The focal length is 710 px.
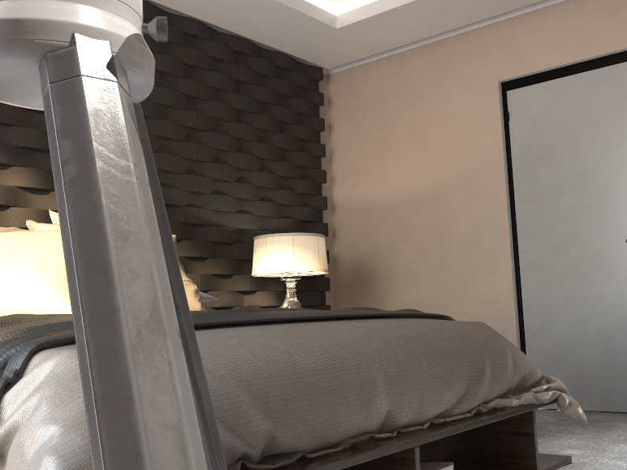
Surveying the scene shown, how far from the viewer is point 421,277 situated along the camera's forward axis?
488 centimetres

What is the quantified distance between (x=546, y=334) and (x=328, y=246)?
1792 mm

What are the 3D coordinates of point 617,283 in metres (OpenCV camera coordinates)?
(1.76, 0.29, 4.01)

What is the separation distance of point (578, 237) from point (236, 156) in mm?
2212

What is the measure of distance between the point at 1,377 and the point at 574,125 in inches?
142

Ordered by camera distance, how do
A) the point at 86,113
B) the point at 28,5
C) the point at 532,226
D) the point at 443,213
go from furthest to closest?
the point at 443,213, the point at 532,226, the point at 28,5, the point at 86,113

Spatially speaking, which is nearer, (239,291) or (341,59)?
(239,291)

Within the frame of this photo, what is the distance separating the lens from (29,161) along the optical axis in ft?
12.1

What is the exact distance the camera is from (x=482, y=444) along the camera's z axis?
2.70 meters

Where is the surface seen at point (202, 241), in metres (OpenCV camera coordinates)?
(-0.66, 0.04, 4.39)

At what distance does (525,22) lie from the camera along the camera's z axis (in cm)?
445

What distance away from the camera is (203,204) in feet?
14.6

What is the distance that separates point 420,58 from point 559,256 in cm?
175

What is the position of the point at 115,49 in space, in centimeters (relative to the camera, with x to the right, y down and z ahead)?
(-10, -10, 37)

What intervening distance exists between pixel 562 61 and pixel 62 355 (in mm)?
3663

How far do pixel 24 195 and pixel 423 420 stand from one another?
7.94 feet

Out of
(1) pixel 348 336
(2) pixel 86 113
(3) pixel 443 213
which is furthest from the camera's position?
(3) pixel 443 213

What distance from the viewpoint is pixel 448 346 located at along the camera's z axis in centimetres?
234

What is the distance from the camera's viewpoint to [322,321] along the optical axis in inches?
88.3

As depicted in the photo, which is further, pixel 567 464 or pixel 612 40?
pixel 612 40

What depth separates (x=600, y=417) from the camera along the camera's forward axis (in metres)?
3.83

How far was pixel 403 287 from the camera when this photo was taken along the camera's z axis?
498cm

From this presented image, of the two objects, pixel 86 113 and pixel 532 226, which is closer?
pixel 86 113
